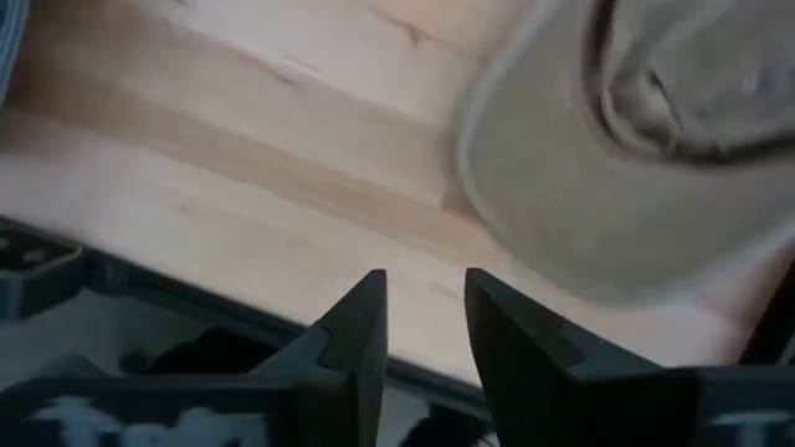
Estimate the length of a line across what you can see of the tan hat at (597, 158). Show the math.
Physical size ≈ 19.4 cm
Edge pixels: (487, 72), (739, 270)
Size in the image = √((739 − 487)² + (270 − 72)²) = 320 px
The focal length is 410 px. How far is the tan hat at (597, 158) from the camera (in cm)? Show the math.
Distance = focal length × physical size ÷ size in the image = 410 × 19.4 ÷ 320 = 24.9 cm
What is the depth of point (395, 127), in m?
0.233
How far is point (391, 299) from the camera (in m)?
0.251
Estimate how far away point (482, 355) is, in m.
0.092
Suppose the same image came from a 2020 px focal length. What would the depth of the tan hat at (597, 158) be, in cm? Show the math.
Distance = focal length × physical size ÷ size in the image = 2020 × 19.4 ÷ 320 = 122.5 cm
